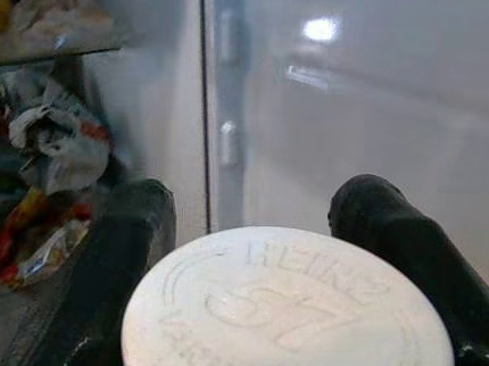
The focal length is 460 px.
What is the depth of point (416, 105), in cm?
21.7
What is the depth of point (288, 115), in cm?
30.2
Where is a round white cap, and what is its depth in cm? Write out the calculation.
Position in the image: (270, 337)
Edge pixels: (123, 337), (447, 337)
Span in the image = 447 - 123 = 324 px
Real span: about 4.0 cm
Depth = focal length * real span / span in the image = 460 * 4.0 / 324 = 5.7 cm
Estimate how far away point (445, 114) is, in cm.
20.6
